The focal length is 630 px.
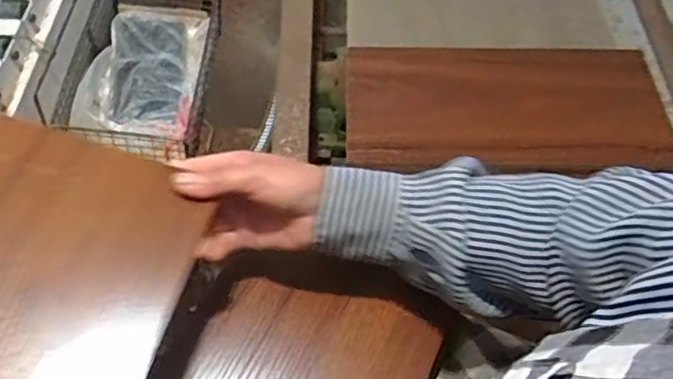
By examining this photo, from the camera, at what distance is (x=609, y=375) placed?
0.299m

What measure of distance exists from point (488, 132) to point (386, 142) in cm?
12.4

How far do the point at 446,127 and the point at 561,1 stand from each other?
0.402 m

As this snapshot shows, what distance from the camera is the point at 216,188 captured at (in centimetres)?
45.1

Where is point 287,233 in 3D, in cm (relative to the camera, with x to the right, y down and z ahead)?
(-3.7, 3.4, 47.7)

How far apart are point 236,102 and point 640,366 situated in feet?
5.748

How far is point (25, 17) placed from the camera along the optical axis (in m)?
0.586

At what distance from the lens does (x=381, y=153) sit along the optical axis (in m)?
0.721

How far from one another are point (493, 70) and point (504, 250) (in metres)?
0.401

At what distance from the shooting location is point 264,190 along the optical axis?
0.452m

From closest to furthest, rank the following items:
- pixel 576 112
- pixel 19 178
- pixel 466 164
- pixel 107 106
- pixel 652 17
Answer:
pixel 19 178 < pixel 466 164 < pixel 107 106 < pixel 576 112 < pixel 652 17

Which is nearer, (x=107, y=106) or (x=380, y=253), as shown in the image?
(x=380, y=253)

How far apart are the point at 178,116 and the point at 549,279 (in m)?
0.430

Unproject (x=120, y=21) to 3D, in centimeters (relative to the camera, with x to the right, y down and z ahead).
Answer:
(-26.2, -20.4, 76.4)

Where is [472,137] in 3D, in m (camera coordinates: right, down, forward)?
(0.161, -0.062, 0.742)

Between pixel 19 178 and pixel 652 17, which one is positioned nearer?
pixel 19 178

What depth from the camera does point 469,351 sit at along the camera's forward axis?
1.913 feet

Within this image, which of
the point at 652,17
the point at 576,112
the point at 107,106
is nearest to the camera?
the point at 107,106

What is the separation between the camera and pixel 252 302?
0.521 meters

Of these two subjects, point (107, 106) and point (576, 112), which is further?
point (576, 112)

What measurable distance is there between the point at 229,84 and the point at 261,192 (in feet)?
4.994

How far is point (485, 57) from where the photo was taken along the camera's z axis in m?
0.831

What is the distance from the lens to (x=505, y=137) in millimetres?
744
